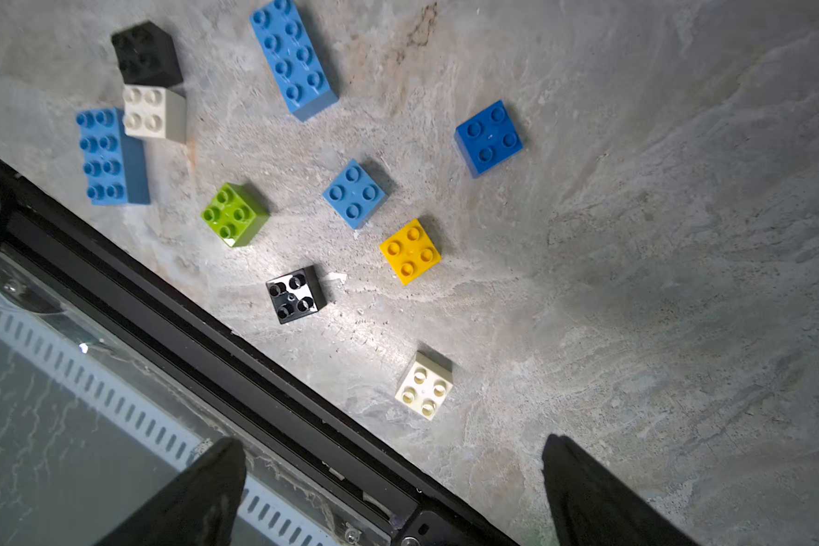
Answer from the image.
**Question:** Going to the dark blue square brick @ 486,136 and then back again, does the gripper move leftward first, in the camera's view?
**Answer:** no

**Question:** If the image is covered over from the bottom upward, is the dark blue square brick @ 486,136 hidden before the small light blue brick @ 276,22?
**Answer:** yes

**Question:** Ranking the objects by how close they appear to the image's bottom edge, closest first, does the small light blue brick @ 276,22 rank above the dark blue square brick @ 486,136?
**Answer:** no

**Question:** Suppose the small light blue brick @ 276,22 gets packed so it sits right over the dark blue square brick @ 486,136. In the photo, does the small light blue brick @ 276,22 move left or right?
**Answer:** right

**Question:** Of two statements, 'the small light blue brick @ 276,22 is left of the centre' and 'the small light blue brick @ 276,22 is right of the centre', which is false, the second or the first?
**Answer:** the second

